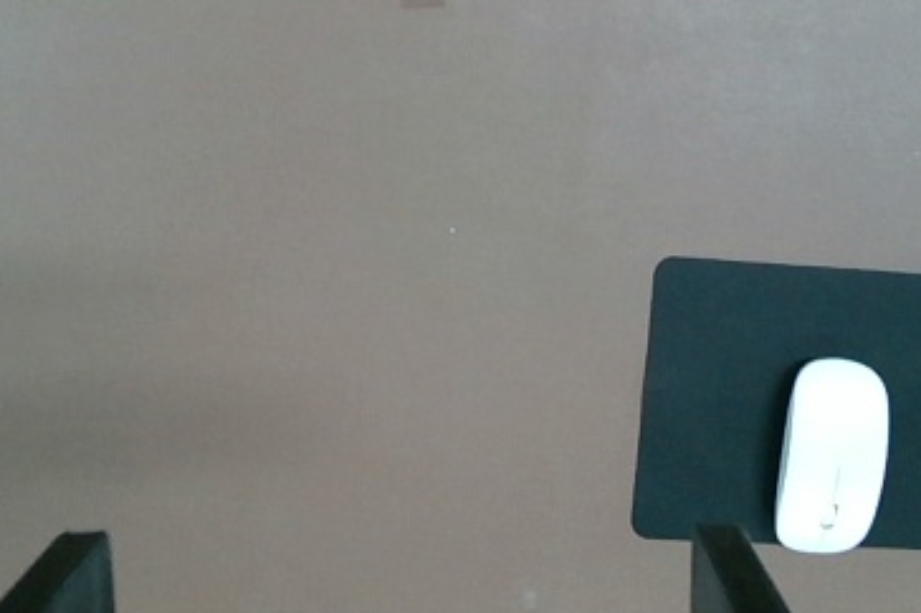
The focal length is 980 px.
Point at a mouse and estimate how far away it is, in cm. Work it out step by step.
Position in the image: (833, 449)
Opposite edges: (821, 554), (847, 360)
Span in pixels = √((847 − 821)² + (554 − 360)²) = 196 px
Actual span ≈ 11.2 cm
Distance from the camera = focal length × actual span ÷ span in pixels = 980 × 11.2 ÷ 196 = 56.0 cm
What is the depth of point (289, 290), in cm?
53.2
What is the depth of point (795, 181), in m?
0.554
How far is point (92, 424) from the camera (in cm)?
52.8
